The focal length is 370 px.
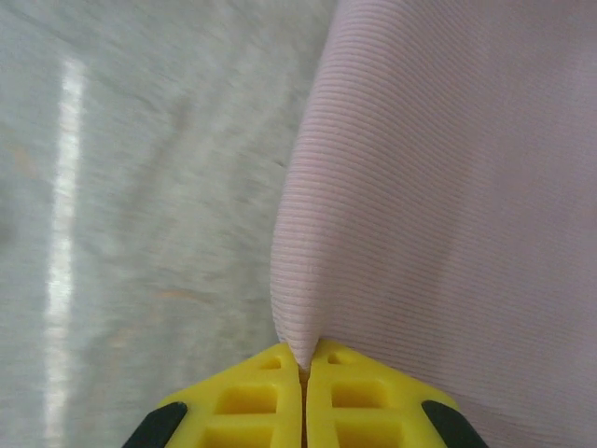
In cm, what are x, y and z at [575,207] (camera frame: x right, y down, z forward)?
(9.8, -0.6, 12.9)

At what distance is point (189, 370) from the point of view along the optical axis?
0.345 ft

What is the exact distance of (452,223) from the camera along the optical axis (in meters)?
0.12

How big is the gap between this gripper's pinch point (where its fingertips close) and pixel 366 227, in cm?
3.9

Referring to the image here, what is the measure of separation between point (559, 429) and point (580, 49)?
13.5cm

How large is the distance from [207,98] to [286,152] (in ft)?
0.09

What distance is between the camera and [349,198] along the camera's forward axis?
9.5 centimetres

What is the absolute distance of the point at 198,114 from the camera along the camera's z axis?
0.356 feet

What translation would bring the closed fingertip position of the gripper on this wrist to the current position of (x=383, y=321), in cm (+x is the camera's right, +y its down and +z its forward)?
(2.3, -0.7, 1.3)

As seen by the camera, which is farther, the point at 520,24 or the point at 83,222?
the point at 520,24

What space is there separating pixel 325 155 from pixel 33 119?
0.270 feet

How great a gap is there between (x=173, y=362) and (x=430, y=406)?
0.07 meters

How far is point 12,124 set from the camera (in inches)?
3.94

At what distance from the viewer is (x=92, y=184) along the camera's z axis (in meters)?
0.10

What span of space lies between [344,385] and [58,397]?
0.268ft

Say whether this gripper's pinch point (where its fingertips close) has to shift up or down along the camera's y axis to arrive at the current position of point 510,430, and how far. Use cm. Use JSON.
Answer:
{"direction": "down", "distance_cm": 3.3}

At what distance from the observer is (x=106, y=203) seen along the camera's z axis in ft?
0.34

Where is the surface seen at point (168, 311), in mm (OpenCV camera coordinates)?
(-38, 25, 105)

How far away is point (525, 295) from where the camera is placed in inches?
4.84

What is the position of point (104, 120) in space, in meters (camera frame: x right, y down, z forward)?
(-0.056, -0.030, 0.104)

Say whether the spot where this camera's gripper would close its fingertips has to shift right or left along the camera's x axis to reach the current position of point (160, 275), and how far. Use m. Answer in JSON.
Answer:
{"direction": "left", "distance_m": 0.041}

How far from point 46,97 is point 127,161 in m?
0.03

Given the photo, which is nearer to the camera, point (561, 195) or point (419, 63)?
point (419, 63)

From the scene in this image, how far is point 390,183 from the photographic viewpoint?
0.10 meters

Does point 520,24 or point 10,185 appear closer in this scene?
point 10,185
